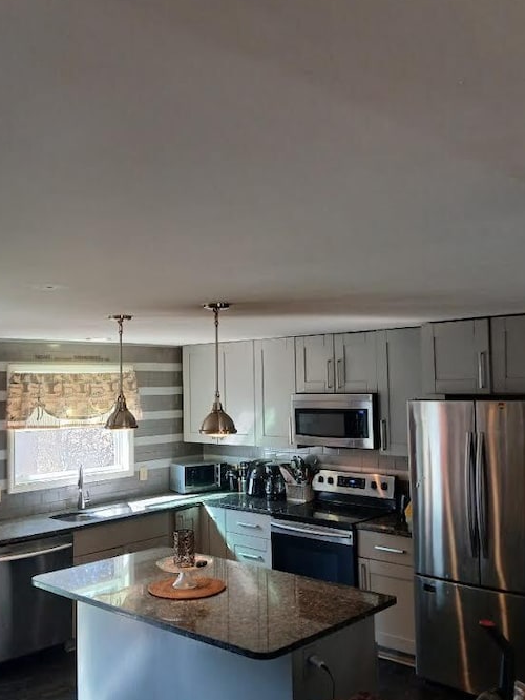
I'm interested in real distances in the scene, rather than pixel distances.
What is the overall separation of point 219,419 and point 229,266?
1337 mm

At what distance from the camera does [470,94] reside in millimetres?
938

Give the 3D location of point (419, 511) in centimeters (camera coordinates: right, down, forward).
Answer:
(94, 97, 405)

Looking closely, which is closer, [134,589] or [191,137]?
[191,137]

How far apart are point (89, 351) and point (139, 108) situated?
4734mm

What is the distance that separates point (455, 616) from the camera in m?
3.87

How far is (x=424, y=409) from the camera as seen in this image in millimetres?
4041

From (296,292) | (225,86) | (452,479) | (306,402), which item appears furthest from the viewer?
(306,402)

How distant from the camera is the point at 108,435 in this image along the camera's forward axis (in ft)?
18.8

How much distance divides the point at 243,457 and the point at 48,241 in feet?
14.9

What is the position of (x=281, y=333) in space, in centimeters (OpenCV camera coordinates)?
(14, -12, 505)

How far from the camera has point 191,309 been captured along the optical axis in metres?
3.33

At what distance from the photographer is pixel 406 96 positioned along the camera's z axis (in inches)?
37.2

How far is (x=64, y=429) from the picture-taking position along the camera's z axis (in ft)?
17.5

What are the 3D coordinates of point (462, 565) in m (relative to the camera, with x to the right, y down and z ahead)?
(1.14, 1.23, 3.85)

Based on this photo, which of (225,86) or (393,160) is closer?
(225,86)

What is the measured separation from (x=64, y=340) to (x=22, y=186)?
13.4 ft

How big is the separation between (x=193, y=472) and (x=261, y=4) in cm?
545

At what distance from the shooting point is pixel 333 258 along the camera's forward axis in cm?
205

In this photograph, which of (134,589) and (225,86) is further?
(134,589)

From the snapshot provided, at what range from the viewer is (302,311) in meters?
3.53

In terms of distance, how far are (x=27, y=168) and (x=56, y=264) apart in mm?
893

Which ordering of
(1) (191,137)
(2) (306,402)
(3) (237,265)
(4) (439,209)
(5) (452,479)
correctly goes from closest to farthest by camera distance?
1. (1) (191,137)
2. (4) (439,209)
3. (3) (237,265)
4. (5) (452,479)
5. (2) (306,402)
